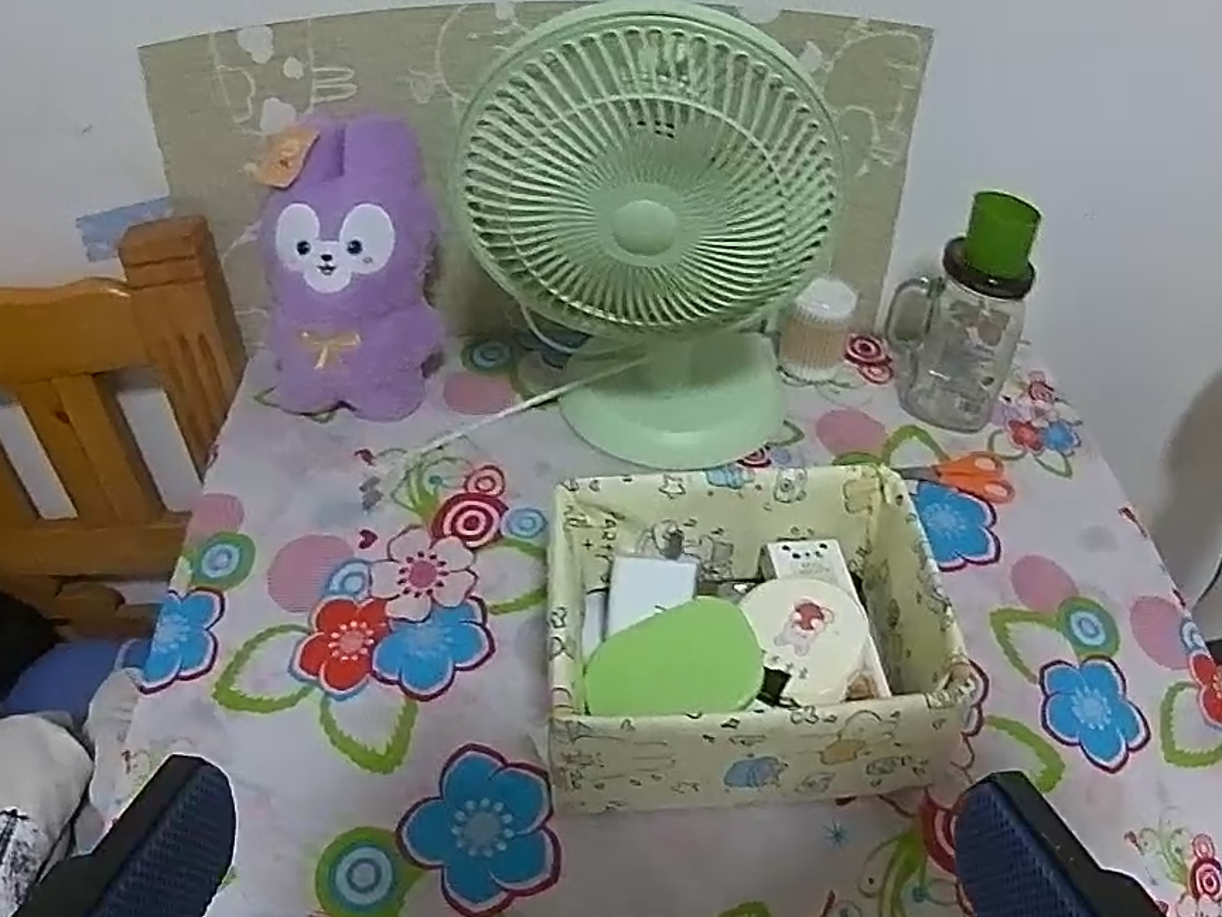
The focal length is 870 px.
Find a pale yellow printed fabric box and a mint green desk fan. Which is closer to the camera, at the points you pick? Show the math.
Pale yellow printed fabric box: at (755, 747), depth ≈ 38.2 cm
Mint green desk fan: at (648, 222), depth ≈ 43.6 cm
Comparison: 38.2 < 43.6
Closer to the camera: pale yellow printed fabric box
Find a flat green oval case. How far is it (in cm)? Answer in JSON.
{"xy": [668, 660], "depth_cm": 44.0}
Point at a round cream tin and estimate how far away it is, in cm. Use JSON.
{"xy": [798, 640], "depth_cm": 43.2}
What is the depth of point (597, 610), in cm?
51.8
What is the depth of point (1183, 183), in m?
0.641
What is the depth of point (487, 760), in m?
0.459
